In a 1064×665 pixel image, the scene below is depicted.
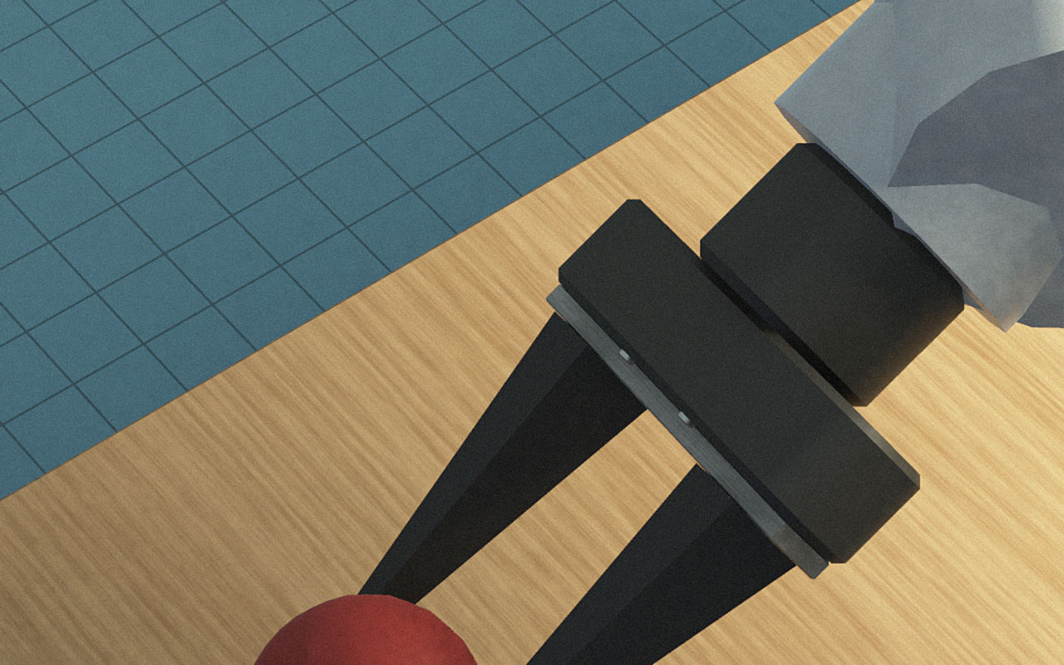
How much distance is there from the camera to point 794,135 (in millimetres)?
1309

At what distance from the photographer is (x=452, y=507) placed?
1.042 metres

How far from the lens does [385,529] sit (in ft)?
3.960

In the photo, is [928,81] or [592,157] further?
[592,157]

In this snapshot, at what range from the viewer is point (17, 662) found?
117.5cm

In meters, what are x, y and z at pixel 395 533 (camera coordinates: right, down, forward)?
(-0.041, 0.060, 1.206)

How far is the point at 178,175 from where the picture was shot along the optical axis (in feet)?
6.896

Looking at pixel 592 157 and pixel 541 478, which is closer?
pixel 541 478

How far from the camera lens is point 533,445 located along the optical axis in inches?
41.09

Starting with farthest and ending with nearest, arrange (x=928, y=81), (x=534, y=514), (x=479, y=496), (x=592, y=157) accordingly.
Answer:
(x=592, y=157) → (x=534, y=514) → (x=479, y=496) → (x=928, y=81)

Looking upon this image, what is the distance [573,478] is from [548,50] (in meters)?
0.962

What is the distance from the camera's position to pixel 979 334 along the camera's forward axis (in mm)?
1258

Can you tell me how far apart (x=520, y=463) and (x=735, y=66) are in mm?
1132

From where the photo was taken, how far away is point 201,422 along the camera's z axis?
1.231 meters

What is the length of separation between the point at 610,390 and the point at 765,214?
0.243 feet

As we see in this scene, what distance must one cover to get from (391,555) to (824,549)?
134mm

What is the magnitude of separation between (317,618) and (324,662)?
0.65 inches

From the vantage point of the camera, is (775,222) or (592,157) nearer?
(775,222)

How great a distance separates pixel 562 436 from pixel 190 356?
99.6cm

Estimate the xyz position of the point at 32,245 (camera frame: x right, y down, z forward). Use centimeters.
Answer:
(-25.5, -4.4, 207.0)

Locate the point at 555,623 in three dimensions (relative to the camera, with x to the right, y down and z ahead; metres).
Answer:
(0.007, 0.085, 1.187)

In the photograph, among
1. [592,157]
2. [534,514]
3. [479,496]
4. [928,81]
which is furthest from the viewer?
[592,157]

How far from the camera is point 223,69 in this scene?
2150 mm
